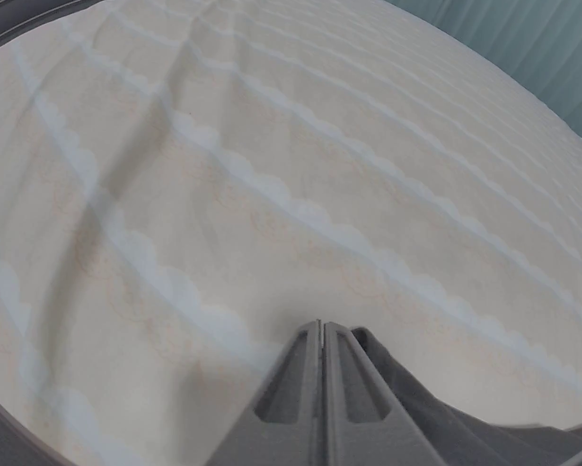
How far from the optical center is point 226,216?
0.448ft

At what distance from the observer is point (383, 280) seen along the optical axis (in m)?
0.134

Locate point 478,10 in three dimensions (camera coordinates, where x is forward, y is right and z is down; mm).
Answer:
(686, 913, -1087)

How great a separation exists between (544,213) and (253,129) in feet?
1.115

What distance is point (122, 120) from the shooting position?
149 mm

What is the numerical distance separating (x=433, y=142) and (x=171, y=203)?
23.7 centimetres

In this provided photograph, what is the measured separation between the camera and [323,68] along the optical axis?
0.237 meters

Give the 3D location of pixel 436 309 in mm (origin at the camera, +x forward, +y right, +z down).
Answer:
(131, 86, 49)

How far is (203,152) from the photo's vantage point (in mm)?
153

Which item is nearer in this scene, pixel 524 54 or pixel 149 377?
pixel 149 377

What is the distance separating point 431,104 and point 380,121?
119 mm

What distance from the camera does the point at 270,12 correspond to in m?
0.324

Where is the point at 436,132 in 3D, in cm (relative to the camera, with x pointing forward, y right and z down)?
(22.2, 15.7, -10.7)

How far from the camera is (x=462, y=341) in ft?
0.404

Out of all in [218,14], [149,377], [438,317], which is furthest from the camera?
[218,14]

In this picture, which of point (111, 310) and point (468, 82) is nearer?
point (111, 310)

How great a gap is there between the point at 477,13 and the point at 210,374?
1.599m

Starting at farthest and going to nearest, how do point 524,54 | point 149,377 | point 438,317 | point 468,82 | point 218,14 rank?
point 524,54
point 468,82
point 218,14
point 438,317
point 149,377

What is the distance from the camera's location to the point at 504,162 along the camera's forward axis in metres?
0.230

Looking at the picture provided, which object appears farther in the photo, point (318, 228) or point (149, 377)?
point (318, 228)

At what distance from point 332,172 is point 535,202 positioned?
0.884 feet

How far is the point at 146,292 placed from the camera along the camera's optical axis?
4.33 inches

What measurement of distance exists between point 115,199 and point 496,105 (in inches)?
23.02
